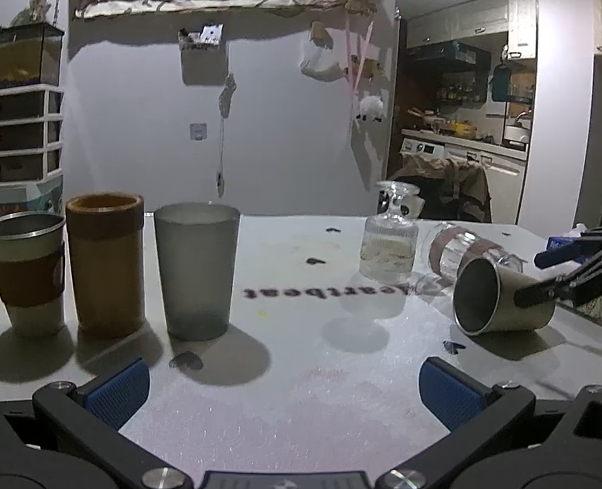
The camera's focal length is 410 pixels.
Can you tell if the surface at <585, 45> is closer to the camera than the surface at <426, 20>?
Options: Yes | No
Yes
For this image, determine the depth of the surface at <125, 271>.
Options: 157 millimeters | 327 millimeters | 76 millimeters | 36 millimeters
327 millimeters
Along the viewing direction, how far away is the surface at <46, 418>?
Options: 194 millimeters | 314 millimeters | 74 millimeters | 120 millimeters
74 millimeters
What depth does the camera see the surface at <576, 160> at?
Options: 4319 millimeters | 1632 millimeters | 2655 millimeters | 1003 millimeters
1632 millimeters
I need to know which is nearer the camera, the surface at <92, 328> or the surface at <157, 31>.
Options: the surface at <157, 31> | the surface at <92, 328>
the surface at <92, 328>
